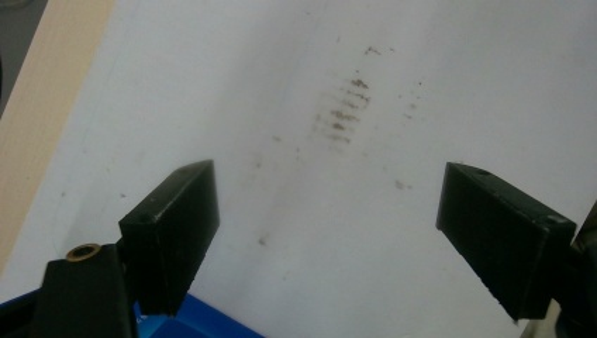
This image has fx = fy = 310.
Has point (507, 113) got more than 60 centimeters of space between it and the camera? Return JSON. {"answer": false}
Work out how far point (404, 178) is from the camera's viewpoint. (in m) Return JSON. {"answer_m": 0.290}
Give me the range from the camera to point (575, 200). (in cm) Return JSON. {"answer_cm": 27.5}
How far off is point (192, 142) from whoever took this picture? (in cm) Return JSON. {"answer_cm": 31.1}
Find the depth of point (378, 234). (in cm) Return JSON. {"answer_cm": 29.3}
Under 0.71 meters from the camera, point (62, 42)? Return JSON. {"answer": true}
